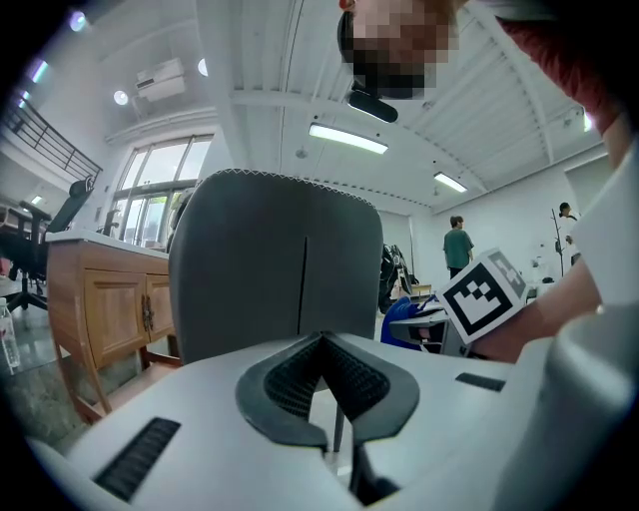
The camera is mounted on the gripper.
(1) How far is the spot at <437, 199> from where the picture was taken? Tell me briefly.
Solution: The camera is separated from the spot at <437, 199> by 3.658 metres.
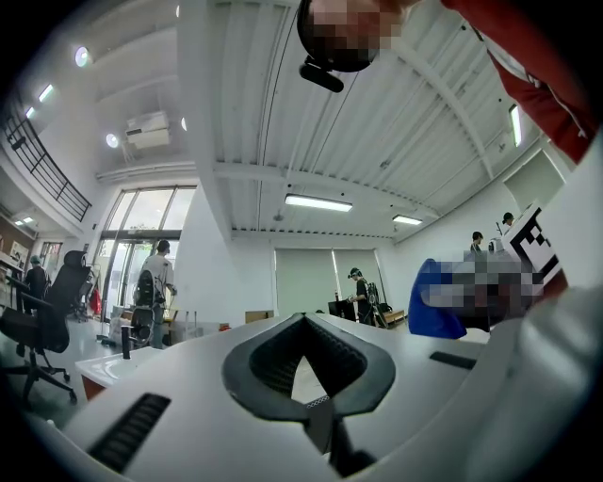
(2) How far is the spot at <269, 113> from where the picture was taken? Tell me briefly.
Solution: The camera is separated from the spot at <269, 113> by 1.207 metres.
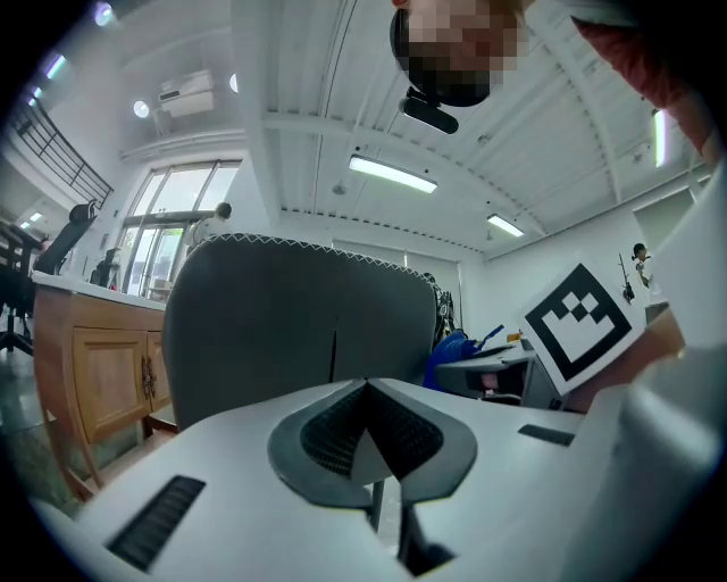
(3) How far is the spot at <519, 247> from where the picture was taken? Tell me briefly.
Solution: The camera is separated from the spot at <519, 247> by 3.385 metres.
